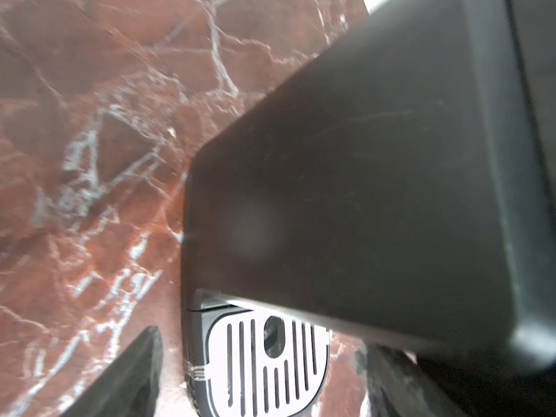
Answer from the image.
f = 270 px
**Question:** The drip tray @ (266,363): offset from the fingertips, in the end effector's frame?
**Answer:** Right: 3 mm, down: 84 mm, forward: 44 mm.

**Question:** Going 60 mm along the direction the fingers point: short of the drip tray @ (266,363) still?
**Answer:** No.

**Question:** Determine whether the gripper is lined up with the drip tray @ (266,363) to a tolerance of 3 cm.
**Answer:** No.

